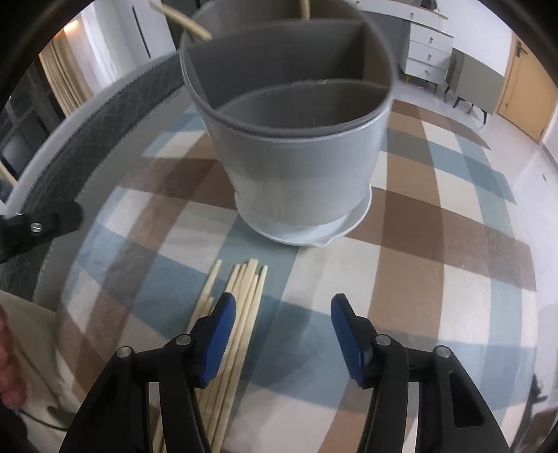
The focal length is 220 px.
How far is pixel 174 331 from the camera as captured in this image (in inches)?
5.61

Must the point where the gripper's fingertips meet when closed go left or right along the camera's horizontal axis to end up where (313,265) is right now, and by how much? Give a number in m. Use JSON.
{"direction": "right", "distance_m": 0.020}

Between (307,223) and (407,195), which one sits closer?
(307,223)

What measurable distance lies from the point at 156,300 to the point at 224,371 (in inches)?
3.37

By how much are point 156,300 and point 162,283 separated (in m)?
0.017

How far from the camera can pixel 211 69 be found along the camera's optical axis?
0.278 ft

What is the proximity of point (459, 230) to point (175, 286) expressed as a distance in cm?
26.6

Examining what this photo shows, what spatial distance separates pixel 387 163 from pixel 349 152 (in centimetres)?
15.0

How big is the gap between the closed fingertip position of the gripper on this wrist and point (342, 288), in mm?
45

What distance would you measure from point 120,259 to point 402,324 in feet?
0.878

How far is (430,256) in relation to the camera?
0.493ft

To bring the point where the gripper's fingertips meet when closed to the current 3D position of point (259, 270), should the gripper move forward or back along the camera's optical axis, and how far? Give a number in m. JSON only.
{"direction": "forward", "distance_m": 0.032}

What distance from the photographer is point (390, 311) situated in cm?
13.5

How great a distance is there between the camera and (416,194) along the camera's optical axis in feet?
0.597

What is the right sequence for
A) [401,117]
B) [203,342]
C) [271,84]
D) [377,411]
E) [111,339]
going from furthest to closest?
[401,117] → [111,339] → [271,84] → [203,342] → [377,411]

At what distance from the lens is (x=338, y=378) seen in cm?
11.8

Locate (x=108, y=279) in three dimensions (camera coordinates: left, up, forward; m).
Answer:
(0.187, -0.040, 0.170)

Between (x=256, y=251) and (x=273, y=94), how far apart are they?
116 mm

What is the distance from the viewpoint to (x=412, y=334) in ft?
0.409

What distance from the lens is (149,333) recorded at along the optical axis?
142 millimetres

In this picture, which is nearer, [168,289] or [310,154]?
[310,154]

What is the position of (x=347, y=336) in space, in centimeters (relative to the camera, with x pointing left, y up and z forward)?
(-2.8, -4.1, 8.6)

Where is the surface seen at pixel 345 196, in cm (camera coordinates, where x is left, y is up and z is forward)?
(-3.5, 2.7, 12.1)

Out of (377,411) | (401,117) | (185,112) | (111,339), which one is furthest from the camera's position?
(185,112)

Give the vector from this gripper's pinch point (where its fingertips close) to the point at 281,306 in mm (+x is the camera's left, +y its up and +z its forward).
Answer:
(3, -9, 17)

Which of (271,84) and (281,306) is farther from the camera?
(281,306)

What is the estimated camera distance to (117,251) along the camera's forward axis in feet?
0.611
